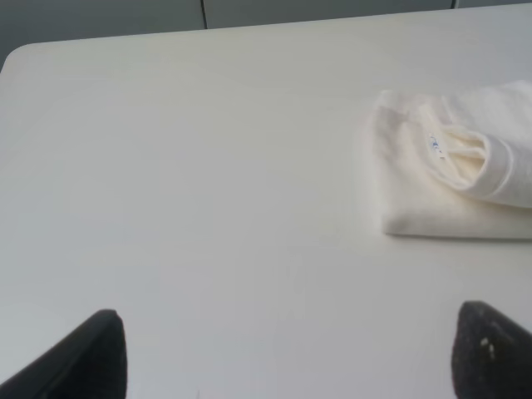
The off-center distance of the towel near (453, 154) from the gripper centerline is 0.16 m right.
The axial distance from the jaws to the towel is 0.33 m.
